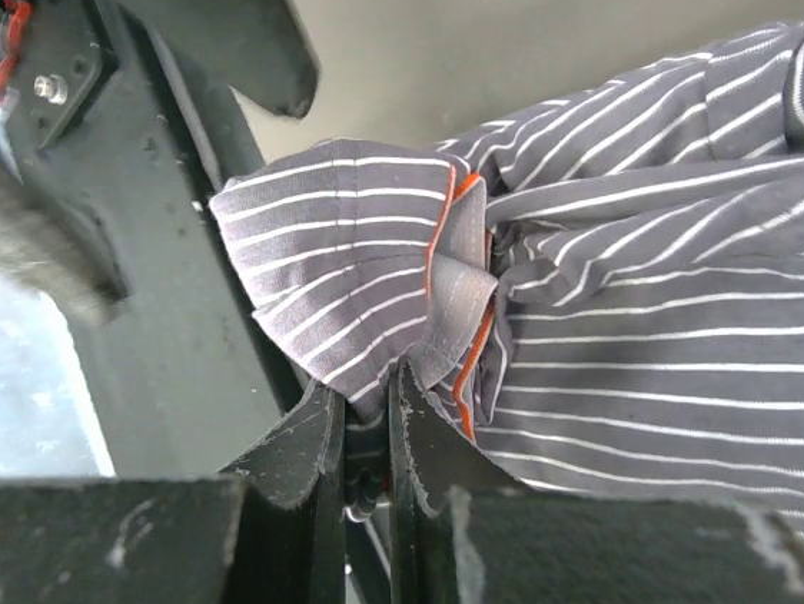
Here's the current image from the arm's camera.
1. Does the cloth at column 655, row 352 lie left or right of the jaws?
Right.
2. What's the z-distance of the cloth at column 655, row 352 from the camera? No need to be exact. Say it as you would aloud.
One hundred twenty millimetres.
